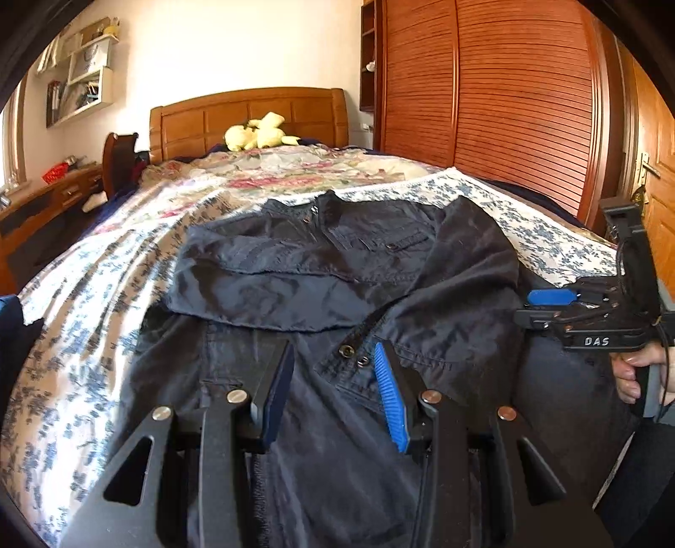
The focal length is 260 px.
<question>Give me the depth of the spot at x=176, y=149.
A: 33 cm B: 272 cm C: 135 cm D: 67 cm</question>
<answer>C: 135 cm</answer>
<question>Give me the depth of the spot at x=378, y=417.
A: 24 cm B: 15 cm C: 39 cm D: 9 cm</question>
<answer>B: 15 cm</answer>
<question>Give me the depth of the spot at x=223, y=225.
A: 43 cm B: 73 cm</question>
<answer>A: 43 cm</answer>
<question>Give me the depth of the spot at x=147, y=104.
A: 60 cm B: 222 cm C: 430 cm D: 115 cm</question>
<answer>D: 115 cm</answer>
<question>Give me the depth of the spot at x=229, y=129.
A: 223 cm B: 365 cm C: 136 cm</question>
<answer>C: 136 cm</answer>
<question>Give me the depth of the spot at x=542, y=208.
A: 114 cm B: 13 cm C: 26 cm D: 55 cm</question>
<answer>D: 55 cm</answer>
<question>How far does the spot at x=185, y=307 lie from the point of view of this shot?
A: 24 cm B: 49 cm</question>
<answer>A: 24 cm</answer>
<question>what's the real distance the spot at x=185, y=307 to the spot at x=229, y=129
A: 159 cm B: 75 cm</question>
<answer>A: 159 cm</answer>
